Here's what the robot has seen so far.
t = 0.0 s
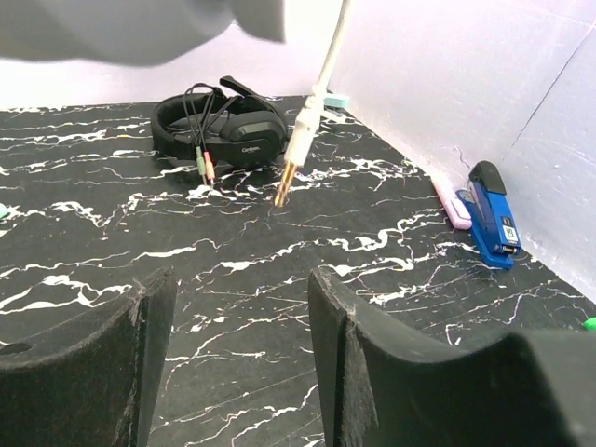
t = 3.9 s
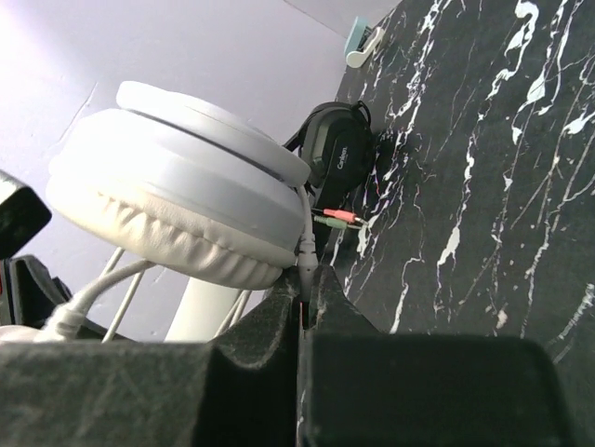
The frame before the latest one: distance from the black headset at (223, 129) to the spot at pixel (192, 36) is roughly 9.7 inches
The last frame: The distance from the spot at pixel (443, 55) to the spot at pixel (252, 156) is 12.7 inches.
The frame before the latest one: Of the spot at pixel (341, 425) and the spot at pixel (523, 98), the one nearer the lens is the spot at pixel (341, 425).
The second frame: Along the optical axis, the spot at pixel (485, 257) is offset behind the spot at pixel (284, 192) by 3.9 inches.
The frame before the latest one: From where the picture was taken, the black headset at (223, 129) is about 19.5 inches away.
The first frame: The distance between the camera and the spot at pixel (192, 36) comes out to 25.1 inches.
